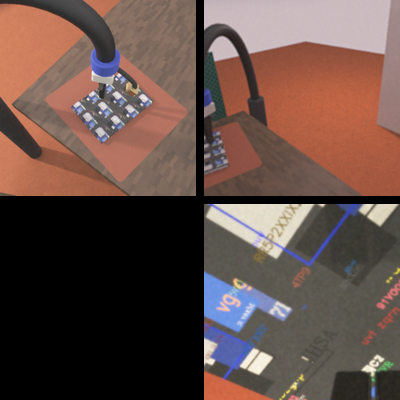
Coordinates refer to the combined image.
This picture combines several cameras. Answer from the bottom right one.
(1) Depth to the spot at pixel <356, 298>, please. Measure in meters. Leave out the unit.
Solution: 0.105
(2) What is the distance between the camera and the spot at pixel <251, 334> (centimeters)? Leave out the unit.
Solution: 11.7
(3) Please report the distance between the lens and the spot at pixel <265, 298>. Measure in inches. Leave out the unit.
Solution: 4.3
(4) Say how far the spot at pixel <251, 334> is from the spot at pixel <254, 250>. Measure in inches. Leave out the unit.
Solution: 1.1
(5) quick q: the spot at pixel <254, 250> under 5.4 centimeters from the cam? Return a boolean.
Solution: False
